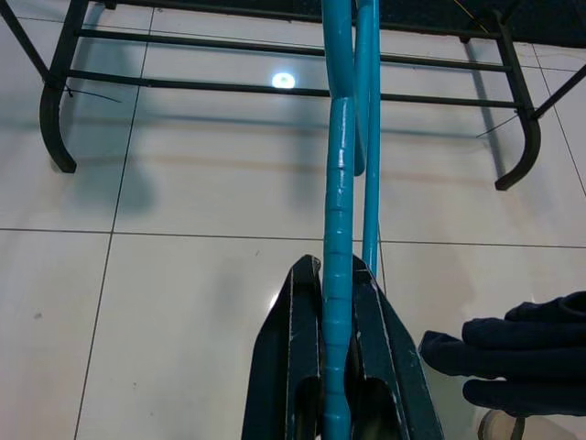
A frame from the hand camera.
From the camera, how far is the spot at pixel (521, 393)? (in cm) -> 44 cm
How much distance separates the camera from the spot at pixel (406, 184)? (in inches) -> 35 in
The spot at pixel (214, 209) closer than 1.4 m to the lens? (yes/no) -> yes
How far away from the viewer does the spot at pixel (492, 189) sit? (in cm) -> 92 cm
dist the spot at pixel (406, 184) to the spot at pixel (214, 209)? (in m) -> 0.45 m
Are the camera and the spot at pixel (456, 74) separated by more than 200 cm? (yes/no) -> no
